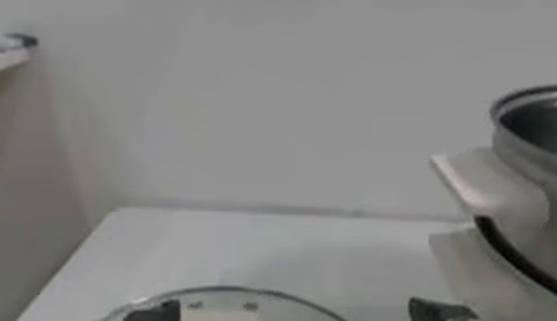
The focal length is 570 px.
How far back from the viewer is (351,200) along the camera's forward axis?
75.2 centimetres

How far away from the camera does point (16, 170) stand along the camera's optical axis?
791 mm

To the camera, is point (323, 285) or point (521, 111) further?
point (323, 285)

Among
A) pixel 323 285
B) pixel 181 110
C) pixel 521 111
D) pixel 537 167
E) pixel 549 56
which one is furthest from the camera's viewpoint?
pixel 181 110

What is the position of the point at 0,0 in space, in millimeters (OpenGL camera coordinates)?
(-355, 203, -725)

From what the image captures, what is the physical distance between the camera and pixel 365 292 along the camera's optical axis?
58.0 centimetres

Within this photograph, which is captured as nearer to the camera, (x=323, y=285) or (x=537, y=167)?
(x=537, y=167)

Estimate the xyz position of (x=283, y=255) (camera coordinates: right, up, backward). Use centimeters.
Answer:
(0.5, -10.9, -65.0)

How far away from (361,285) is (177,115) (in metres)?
0.324

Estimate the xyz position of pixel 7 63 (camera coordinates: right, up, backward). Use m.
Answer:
(-0.326, 0.116, -0.680)

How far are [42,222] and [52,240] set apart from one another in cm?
2.9

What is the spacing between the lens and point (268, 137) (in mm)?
740

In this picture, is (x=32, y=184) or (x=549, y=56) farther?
(x=32, y=184)

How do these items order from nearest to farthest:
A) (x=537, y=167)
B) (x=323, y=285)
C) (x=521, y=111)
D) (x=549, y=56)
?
(x=537, y=167) < (x=521, y=111) < (x=323, y=285) < (x=549, y=56)

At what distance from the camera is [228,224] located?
72.7cm

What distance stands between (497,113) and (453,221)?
1.206 feet

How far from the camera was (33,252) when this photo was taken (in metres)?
0.826

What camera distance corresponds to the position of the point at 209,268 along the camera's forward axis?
62.4 centimetres

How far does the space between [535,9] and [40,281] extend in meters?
0.758

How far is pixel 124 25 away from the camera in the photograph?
28.22 inches

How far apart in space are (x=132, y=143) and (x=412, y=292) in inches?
16.05

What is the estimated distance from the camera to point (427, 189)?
2.417 feet

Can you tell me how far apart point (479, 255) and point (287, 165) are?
0.405 m
